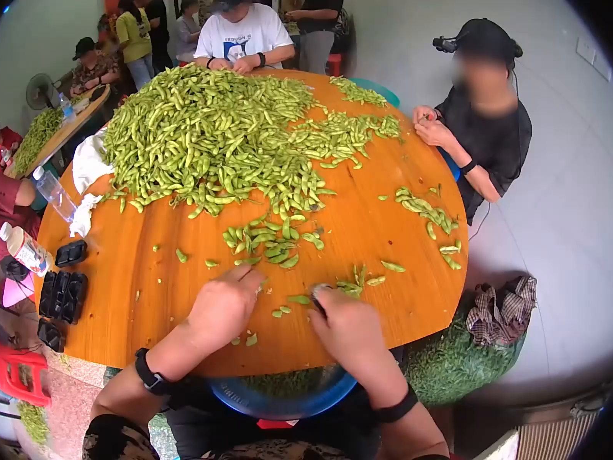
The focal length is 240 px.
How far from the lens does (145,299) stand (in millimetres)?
326

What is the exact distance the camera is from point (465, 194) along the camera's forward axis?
0.704 meters

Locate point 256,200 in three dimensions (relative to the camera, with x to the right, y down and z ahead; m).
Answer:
(-0.099, -0.059, 0.459)

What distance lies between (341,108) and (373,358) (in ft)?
2.411

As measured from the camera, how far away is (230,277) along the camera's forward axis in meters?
0.287

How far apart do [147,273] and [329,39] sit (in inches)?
77.09

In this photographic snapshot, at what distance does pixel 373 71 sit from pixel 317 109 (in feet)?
5.904

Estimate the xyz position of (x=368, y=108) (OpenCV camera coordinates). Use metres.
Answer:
(0.223, -0.424, 0.730)

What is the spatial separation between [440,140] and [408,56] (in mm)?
1692

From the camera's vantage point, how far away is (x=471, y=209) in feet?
2.491

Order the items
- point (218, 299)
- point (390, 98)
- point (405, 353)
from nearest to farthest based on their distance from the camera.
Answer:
point (218, 299), point (405, 353), point (390, 98)

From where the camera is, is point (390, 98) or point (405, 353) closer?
point (405, 353)

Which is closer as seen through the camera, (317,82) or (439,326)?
(439,326)

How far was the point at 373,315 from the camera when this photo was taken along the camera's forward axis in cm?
26.6

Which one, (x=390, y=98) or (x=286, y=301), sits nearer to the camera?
(x=286, y=301)

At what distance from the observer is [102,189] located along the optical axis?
44.3 centimetres

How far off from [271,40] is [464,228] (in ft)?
3.649

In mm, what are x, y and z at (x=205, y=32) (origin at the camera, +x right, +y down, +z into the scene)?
(-484, -994, 784)

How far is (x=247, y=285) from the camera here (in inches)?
11.07

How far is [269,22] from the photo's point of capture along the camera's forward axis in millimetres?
786

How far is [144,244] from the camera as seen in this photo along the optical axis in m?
0.381

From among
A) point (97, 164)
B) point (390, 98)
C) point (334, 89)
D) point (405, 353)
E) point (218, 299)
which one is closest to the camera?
point (218, 299)

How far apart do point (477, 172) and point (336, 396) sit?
0.763 m
